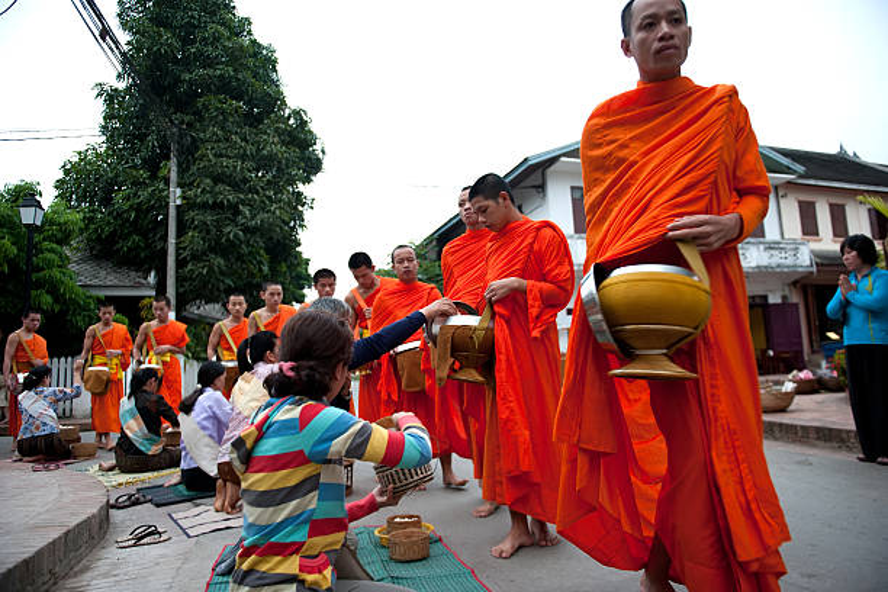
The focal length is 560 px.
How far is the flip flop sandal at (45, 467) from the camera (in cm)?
644.9
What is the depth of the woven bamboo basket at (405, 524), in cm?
310.0
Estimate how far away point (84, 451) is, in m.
7.293
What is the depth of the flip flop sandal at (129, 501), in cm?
473.8
